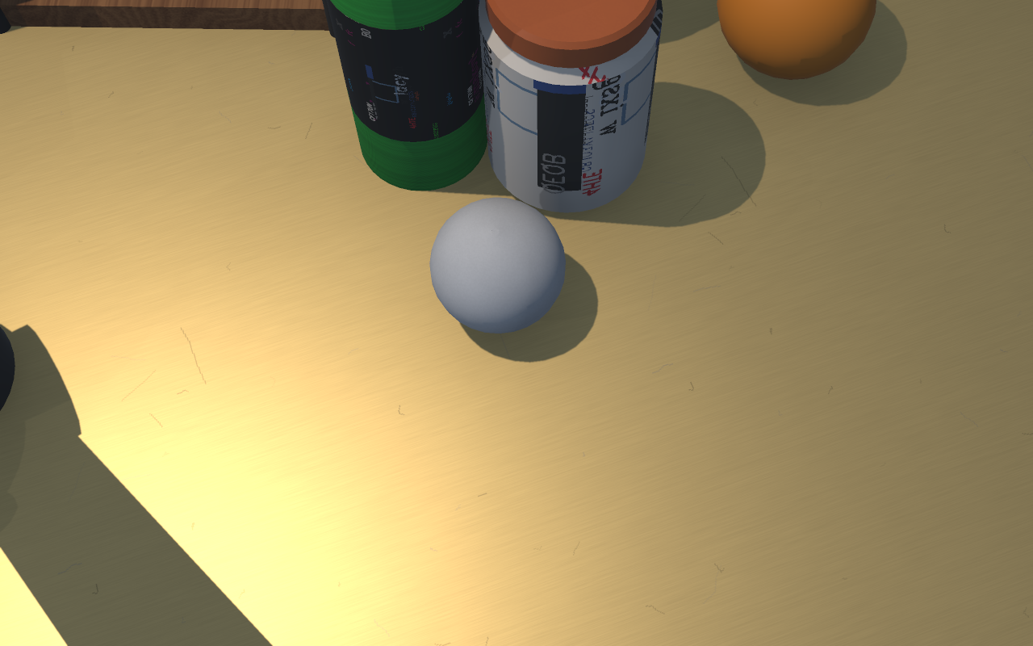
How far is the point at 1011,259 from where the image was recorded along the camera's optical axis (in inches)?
22.21

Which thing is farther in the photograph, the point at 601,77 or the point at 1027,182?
the point at 1027,182

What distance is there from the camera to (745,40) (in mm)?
574

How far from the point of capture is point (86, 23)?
2.058 ft

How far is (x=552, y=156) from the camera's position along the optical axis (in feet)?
1.745

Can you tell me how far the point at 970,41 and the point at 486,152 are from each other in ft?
0.788

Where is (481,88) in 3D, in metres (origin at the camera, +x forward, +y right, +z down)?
(0.552, -0.015, -0.101)

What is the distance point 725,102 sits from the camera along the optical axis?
603 millimetres

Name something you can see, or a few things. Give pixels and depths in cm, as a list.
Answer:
- ball [497,265]: 50.7 cm

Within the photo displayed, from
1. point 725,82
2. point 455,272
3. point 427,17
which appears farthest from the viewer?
point 725,82

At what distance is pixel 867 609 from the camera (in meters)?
0.499

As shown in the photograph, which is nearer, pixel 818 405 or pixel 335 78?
pixel 818 405

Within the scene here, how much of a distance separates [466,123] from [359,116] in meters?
0.046

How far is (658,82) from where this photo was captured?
60.9 cm

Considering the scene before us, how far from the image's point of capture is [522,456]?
52.8cm

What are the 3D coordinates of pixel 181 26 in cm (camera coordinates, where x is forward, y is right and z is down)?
(62.7, -16.4, -14.5)

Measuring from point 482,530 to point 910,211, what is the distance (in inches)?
9.48

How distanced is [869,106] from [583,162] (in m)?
0.156
